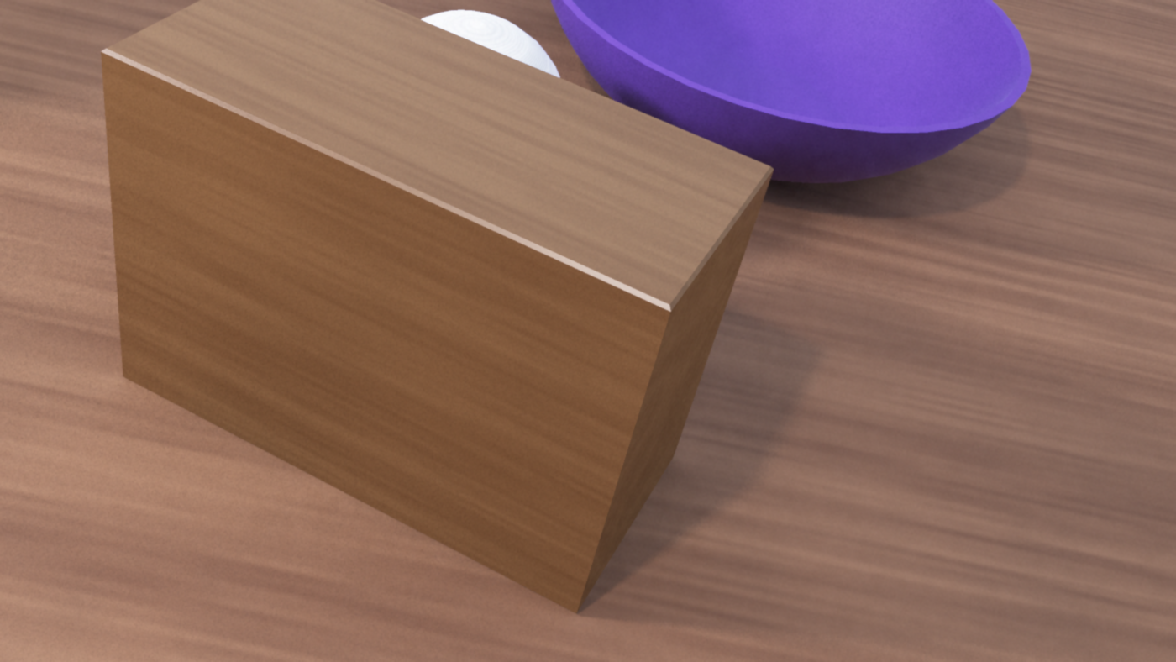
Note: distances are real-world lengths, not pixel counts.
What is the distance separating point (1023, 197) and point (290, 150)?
28.5cm

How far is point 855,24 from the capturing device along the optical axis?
1.499 feet

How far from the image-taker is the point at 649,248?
0.215 meters

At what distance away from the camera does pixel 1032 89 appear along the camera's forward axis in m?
0.488

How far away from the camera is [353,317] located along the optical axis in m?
0.239

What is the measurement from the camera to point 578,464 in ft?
0.767

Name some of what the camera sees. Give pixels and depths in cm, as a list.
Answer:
- bowl [808,75]: 45.1 cm

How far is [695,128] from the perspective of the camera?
35.6cm

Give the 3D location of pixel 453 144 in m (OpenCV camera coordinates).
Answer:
(-0.025, -0.034, 0.227)

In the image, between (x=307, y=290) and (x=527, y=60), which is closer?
(x=307, y=290)

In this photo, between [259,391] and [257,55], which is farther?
[259,391]

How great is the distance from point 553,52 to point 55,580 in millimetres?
260

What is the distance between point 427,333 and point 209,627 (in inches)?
2.83

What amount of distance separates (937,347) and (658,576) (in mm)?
126

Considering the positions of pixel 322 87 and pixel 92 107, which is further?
pixel 92 107

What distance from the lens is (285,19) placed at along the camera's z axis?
249 millimetres

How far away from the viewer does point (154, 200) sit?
24.5 cm

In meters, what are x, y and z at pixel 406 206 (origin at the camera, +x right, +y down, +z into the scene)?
(-0.032, -0.022, 0.217)
